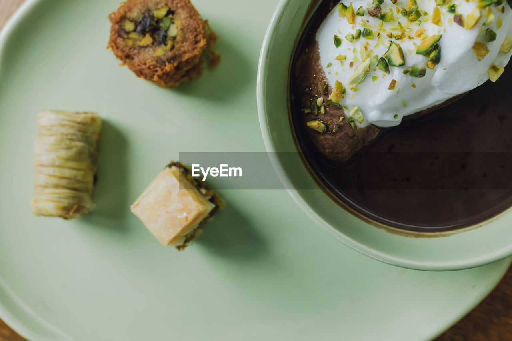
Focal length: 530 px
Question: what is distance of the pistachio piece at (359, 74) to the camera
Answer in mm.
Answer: 164 millimetres

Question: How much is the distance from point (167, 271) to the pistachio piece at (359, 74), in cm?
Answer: 10.9 centimetres

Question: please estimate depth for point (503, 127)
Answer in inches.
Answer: 7.3 inches

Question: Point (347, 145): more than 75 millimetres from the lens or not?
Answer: Yes

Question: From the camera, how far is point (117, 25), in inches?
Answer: 7.8 inches

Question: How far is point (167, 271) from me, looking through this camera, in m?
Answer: 0.213 metres

